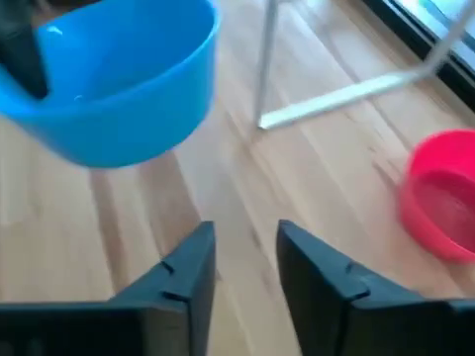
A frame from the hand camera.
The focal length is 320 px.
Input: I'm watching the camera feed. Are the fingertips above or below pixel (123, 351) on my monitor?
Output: above
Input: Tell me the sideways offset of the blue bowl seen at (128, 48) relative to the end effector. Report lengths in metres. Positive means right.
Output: -0.067
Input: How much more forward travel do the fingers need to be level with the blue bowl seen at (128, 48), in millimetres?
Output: 120
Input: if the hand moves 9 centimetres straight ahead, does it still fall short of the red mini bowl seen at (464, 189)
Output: yes
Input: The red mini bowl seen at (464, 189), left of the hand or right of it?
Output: right
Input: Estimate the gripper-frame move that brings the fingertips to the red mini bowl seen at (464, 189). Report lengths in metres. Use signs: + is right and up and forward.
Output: (0.218, -0.058, 0.181)
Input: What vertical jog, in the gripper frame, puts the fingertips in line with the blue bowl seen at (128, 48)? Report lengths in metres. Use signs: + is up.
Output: 0.061
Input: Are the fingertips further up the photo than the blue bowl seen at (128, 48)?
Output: no
